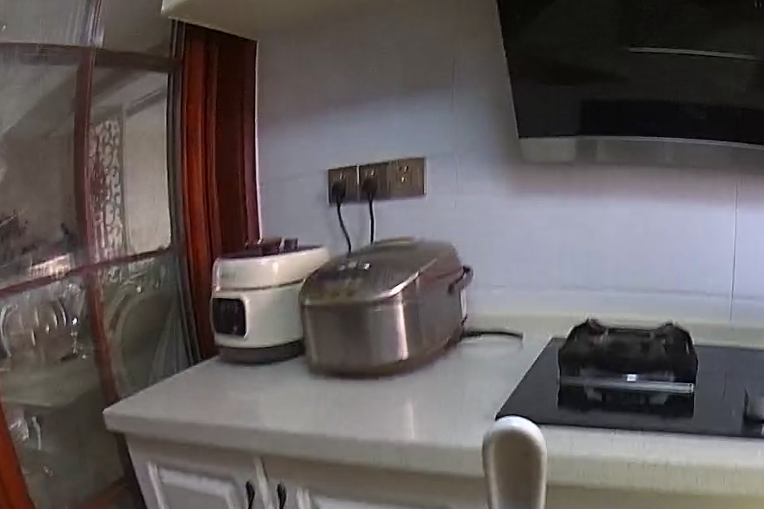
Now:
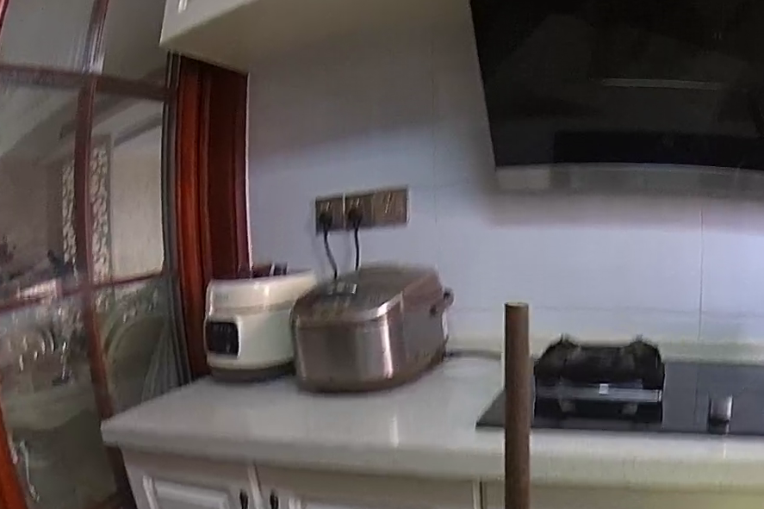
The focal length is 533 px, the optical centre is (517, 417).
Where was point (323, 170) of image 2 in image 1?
[336, 139]
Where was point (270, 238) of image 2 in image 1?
[282, 211]
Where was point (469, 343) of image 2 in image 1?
[489, 322]
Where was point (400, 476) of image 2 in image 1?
[413, 472]
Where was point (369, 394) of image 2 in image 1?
[382, 378]
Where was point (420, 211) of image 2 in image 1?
[439, 183]
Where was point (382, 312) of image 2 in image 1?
[396, 291]
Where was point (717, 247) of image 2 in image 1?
[751, 227]
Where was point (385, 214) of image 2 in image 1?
[401, 186]
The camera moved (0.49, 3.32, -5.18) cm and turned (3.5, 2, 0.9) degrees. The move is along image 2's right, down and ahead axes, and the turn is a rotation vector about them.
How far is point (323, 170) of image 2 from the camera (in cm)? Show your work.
Match in image 1: (336, 139)
Lens distortion: too large to triangulate
Depth ~ 118.0 cm
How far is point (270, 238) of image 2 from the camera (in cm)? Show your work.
Match in image 1: (282, 211)
Lens distortion: too large to triangulate
Depth ~ 126.3 cm
